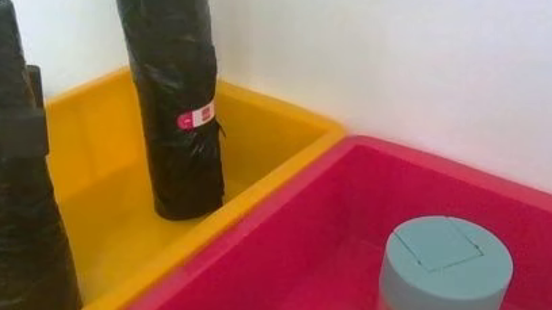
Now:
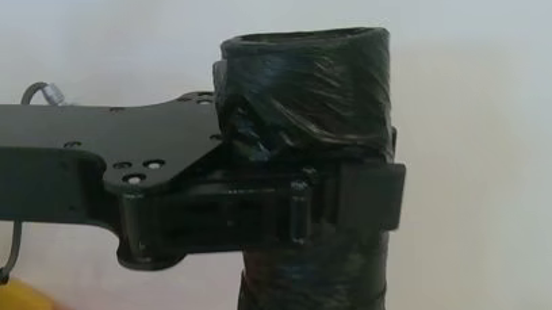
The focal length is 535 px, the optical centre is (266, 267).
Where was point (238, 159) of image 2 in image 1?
moved
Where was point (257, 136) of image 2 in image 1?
moved
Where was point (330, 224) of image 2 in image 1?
moved
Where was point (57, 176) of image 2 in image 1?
out of view
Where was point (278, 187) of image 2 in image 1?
moved
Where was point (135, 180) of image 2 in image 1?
out of view
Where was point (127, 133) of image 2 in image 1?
out of view
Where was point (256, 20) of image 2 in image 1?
out of view
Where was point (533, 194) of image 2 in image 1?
out of view
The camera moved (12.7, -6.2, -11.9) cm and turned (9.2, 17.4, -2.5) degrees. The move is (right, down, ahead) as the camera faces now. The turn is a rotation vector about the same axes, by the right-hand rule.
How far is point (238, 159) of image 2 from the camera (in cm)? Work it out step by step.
Match in image 1: it moved, so can't triangulate
Depth by eye ≈ 15.0 cm
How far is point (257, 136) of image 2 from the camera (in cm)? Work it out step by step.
Match in image 1: it moved, so can't triangulate
Depth by eye ≈ 14.4 cm
